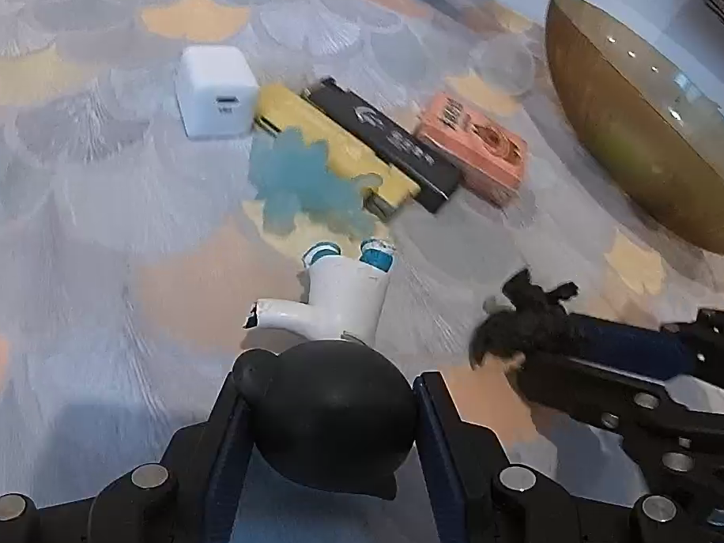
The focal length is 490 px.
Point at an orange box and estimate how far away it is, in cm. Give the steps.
Pixel: (474, 144)
Endpoints: (420, 114), (522, 180)
Size in the image = sqrt((522 - 420)**2 + (180 - 114)**2) = 121 px
Actual size ~ 5.7 cm
Depth = focal length * actual size / size in the image = 490 * 5.7 / 121 = 23.1 cm
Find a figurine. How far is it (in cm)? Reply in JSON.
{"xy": [526, 322], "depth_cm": 15.8}
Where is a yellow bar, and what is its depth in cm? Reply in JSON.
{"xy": [335, 140], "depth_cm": 19.3}
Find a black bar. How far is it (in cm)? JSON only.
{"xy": [382, 144], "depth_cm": 20.3}
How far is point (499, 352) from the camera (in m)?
0.17
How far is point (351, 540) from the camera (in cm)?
11.5
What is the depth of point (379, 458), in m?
0.10
